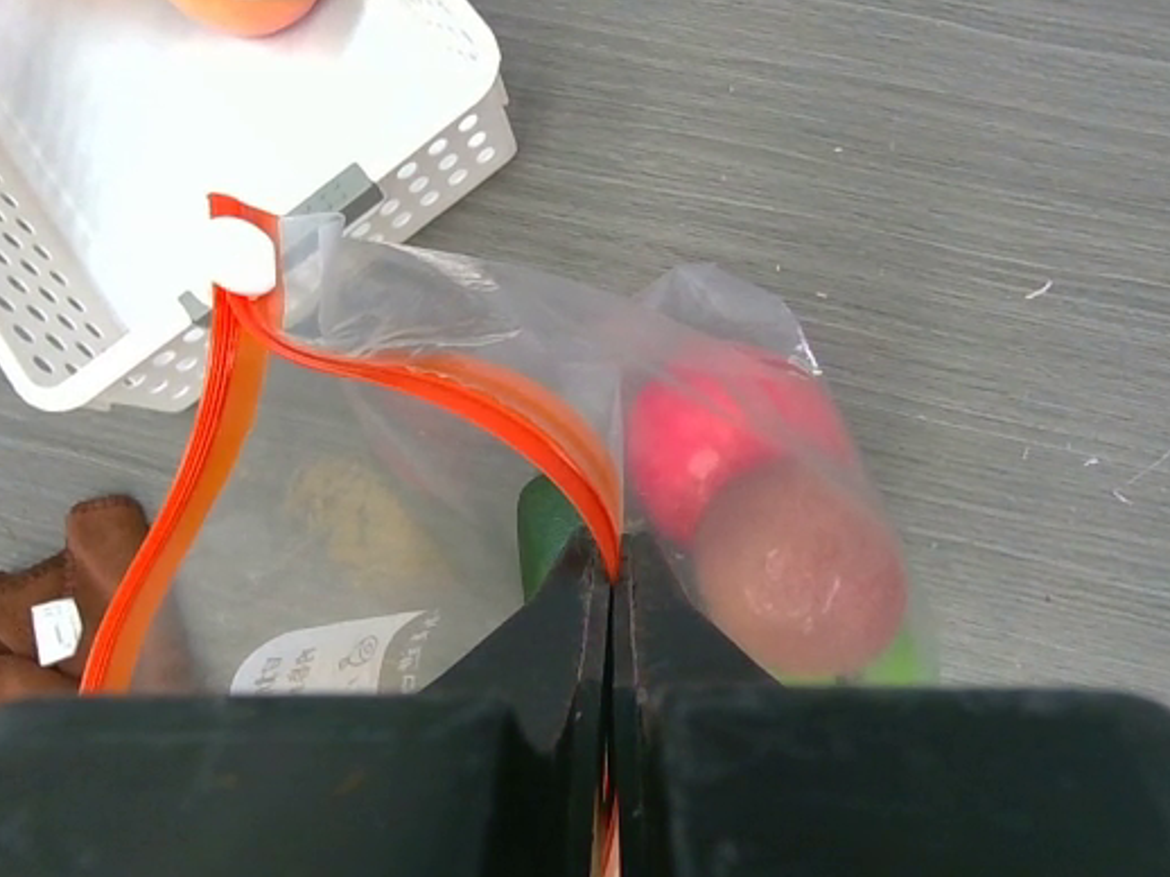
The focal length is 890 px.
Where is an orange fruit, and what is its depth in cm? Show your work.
Location: (242, 14)
Endpoints: (170, 0), (307, 12)
Span in the image = √((307 − 170)² + (12 − 0)²) = 138 px
Real span ≈ 5.7 cm
Depth = focal length × real span ÷ span in the image = 890 × 5.7 ÷ 138 = 36.8 cm
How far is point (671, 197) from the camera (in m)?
0.384
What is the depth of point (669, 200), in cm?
38.4
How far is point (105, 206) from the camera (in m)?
0.403
